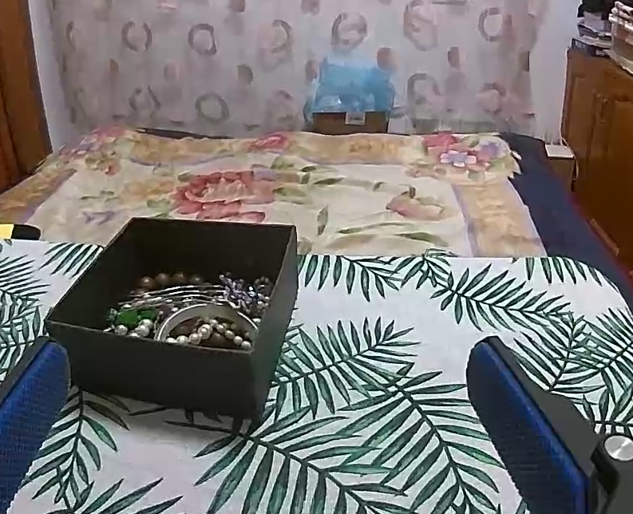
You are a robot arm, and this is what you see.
the surface at [274, 356] camera depth: 11.7 in
depth at the surface at [353, 429]: 10.4 in
nearer of the surface at [180, 264] and the surface at [504, 14]: the surface at [180, 264]
the surface at [306, 364] vs the surface at [425, 196] nearer: the surface at [306, 364]
viewer distance to the surface at [501, 90]: 77.2 in
Euclidean the surface at [504, 14]–the surface at [180, 264]: 77.6 in
